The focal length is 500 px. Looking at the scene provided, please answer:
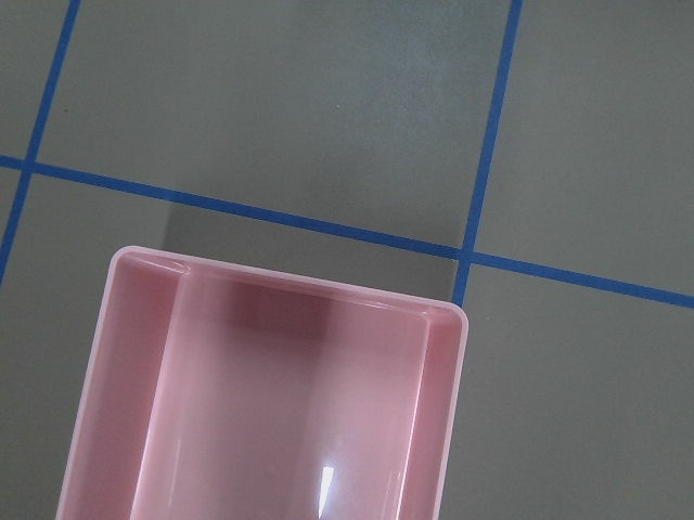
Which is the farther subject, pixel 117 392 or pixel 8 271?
pixel 8 271

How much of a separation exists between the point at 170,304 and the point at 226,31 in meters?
0.255

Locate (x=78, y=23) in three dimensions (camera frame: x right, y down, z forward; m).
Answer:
(-0.254, -0.222, 0.470)

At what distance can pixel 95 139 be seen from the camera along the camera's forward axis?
45.9 cm

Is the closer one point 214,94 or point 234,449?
point 234,449

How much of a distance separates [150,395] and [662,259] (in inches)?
17.87

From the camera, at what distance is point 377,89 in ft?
1.488

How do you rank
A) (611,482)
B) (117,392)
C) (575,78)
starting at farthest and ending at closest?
(575,78), (611,482), (117,392)

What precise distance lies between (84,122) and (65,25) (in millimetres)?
98

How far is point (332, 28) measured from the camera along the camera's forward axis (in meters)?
0.460

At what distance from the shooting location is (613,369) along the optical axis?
0.425 m

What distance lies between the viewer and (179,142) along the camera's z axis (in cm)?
45.6

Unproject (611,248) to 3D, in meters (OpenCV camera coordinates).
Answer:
(0.227, -0.008, 0.434)

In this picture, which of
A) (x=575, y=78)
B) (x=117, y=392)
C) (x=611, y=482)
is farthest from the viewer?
(x=575, y=78)

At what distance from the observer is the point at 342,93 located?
0.455m

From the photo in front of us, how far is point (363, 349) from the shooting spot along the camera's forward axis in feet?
1.413

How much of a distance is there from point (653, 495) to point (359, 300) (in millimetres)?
293

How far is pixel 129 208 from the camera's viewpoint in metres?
0.453

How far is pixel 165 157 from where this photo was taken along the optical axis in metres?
0.455

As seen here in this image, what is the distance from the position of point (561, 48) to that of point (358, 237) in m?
0.251

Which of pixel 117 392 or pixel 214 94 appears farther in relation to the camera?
pixel 214 94

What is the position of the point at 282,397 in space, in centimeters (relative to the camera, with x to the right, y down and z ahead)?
(-5.6, 11.9, 43.0)

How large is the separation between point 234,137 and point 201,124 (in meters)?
0.034
